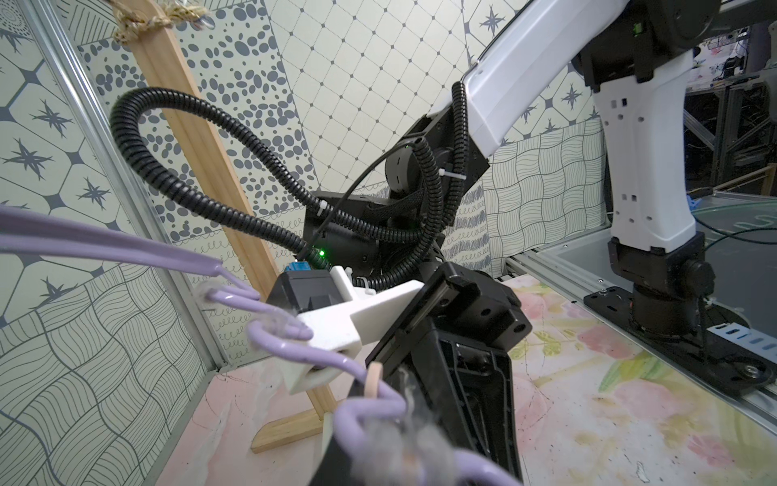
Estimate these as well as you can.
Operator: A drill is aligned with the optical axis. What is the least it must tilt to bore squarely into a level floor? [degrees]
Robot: About 70°.
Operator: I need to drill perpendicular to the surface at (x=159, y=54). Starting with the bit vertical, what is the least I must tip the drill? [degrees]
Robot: About 83°.
